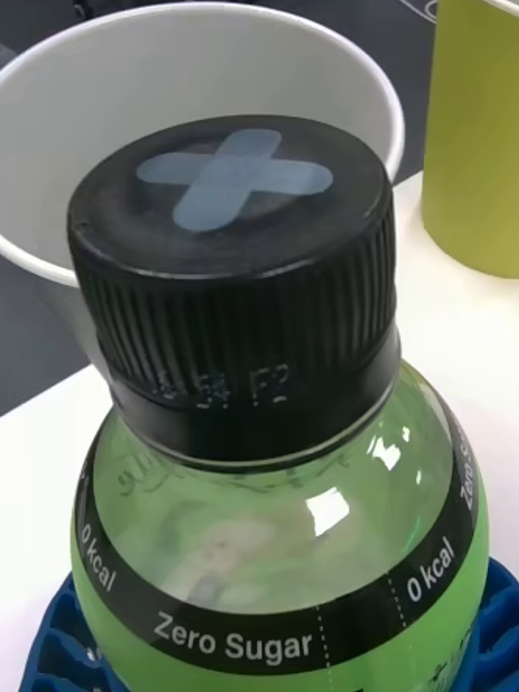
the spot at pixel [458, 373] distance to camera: 18.4 in.
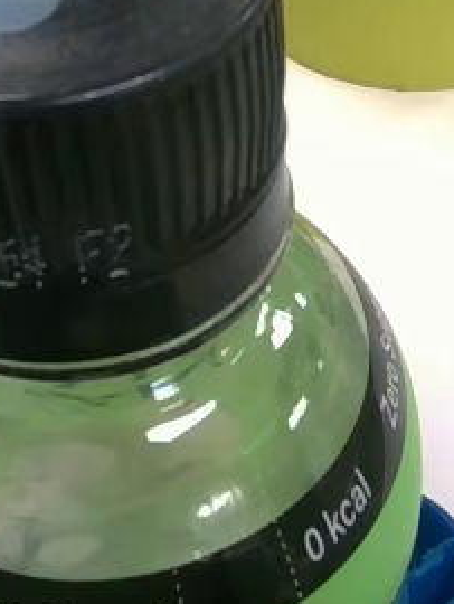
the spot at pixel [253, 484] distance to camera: 3.8 in.
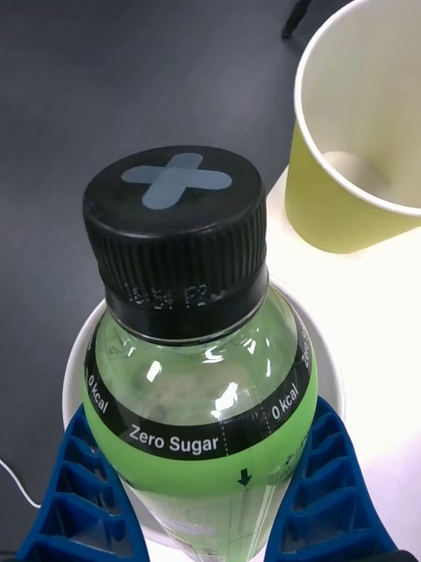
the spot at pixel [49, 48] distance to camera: 56.7 in.
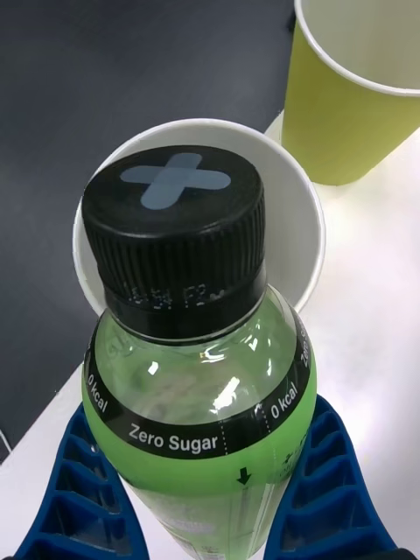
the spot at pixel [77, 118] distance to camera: 55.2 in.
